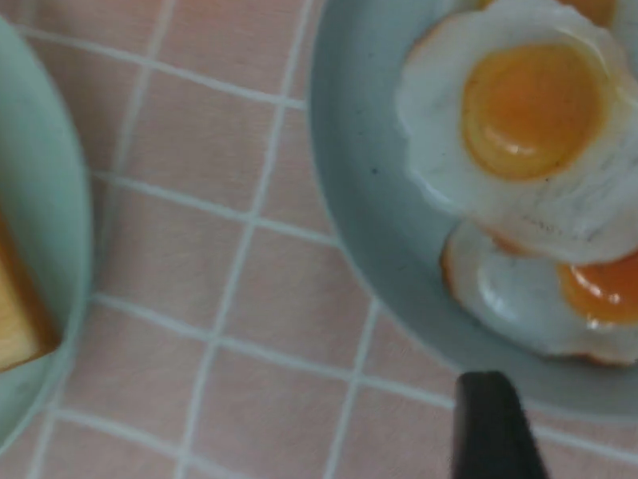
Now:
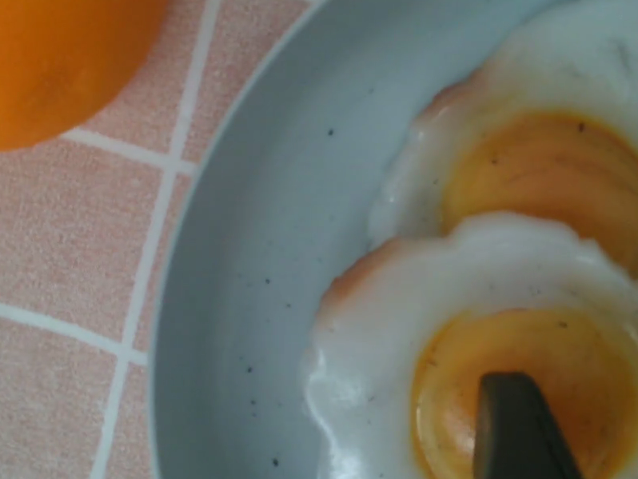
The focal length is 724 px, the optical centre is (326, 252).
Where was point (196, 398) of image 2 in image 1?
[328, 119]
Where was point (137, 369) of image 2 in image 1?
[291, 111]
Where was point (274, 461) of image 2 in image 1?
[374, 170]
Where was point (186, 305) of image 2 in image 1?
[323, 60]
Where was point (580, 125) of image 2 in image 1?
out of view
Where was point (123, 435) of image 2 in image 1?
[278, 155]
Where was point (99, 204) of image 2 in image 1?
[265, 10]
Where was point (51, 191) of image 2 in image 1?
[236, 3]
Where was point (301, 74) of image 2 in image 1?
out of view
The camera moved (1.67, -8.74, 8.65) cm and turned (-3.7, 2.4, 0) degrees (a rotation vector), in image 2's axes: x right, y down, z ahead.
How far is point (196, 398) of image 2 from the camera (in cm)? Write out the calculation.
In image 1: (328, 119)
Lens distortion: small
Corrected for the turn = (328, 119) rotated by (3.7, -2.4, 0) degrees = (297, 70)
Shift in y = 70 - 398 = -328 px
Pixels from centre = 70 - 252 = -182 px
Depth = (focal length * move down - pixels from centre * move ahead) / shift = (724 * (-8.74) - (-182) * 8.65) / (-328) = (-6327.76 - (-1574.3)) / (-328) = -4753.46 / (-328) = 14.5 cm
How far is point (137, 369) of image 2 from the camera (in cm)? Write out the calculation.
In image 1: (291, 111)
Lens distortion: small
Corrected for the turn = (291, 111) rotated by (3.7, -2.4, 0) degrees = (260, 61)
Shift in y = 61 - 369 = -308 px
Pixels from centre = 61 - 252 = -191 px
Depth = (focal length * move down - pixels from centre * move ahead) / shift = (724 * (-8.74) - (-191) * 8.65) / (-308) = (-6327.76 - (-1652.15)) / (-308) = -4675.61 / (-308) = 15.2 cm
